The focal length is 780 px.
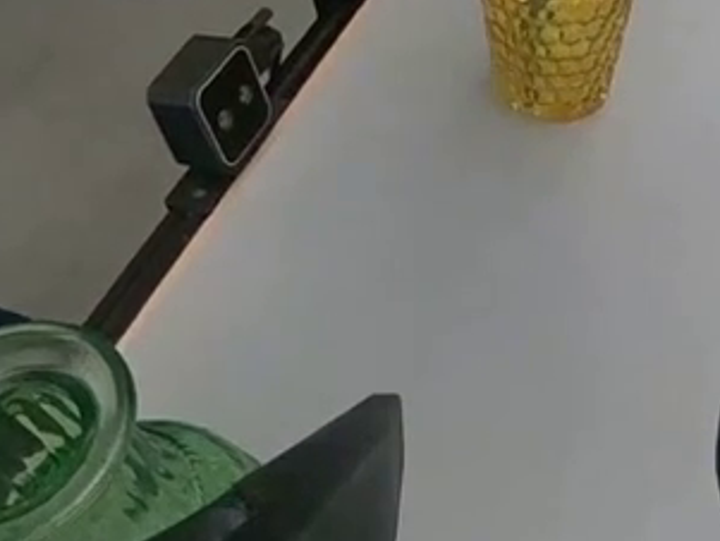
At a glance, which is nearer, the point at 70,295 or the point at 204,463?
the point at 204,463

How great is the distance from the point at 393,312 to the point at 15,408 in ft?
0.576

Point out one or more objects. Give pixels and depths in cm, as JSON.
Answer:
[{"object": "green vase", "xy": [15, 444], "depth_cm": 16.8}]

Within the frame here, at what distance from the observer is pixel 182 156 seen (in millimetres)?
383

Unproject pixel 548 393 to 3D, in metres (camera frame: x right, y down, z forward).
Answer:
(0.073, 0.047, 0.289)

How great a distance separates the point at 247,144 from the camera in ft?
1.274

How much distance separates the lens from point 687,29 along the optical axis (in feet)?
1.324

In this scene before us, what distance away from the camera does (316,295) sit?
0.336 meters

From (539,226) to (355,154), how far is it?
100 millimetres

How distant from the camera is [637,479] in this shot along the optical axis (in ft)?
0.861

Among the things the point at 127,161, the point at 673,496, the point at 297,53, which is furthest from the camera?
the point at 127,161

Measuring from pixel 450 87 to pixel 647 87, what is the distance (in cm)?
10.2

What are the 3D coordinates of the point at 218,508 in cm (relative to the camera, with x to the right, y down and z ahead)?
(-1.2, 2.2, 7.3)

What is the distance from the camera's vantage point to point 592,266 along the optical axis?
0.321m

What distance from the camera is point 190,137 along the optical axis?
1.212ft

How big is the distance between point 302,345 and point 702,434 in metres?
0.160

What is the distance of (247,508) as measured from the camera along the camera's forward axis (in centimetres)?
7.2

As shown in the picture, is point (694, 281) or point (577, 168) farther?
point (577, 168)
